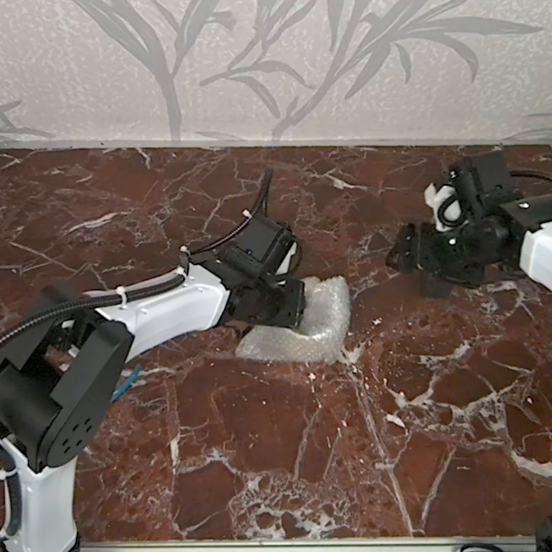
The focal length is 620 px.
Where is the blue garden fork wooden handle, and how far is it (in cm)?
(134, 370), 92.3 cm
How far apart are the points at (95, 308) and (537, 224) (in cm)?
43.3
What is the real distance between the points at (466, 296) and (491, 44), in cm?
45.1
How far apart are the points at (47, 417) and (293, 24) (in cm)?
78.3
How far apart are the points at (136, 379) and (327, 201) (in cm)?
46.7
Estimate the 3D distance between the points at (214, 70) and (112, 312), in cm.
68.8
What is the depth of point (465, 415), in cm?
89.1
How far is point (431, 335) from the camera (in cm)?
97.6
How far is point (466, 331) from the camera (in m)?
0.98
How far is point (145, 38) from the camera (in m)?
1.09
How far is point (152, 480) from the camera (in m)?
0.84
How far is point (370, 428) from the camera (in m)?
0.88
